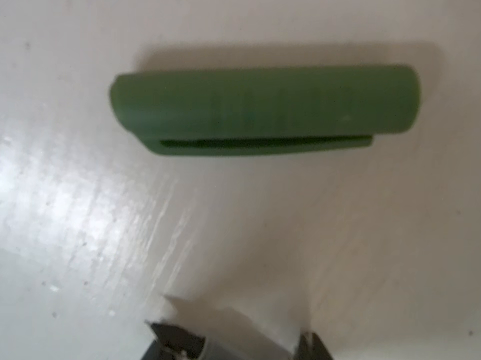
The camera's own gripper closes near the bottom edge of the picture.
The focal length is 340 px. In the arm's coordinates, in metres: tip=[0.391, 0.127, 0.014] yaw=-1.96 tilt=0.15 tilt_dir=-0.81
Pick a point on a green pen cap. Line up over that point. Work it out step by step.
Green pen cap: pixel (262, 108)
Going straight down, the gripper lands at: (232, 353)
Error right in the picture: about 0.006 m
Error up in the picture: about 0.067 m
Picture right, in the arm's axes = (cos(yaw), sin(yaw)) = (cos(-1.96), sin(-1.96)) = (-0.379, -0.925)
Picture up, in the arm's axes = (-sin(yaw), cos(yaw)) = (0.925, -0.379)
Move = error right * picture right + error up * picture up = 0.006 * (-0.379, -0.925) + 0.067 * (0.925, -0.379) = (0.060, -0.031) m
Goal = tip + move = (0.391, 0.127) + (0.060, -0.031) = (0.451, 0.096) m
Length of the move = sqrt(0.060^2 + (-0.031)^2) = 0.068 m
Lined up before moving (within 0.02 m)? 0.068 >= 0.02, so no
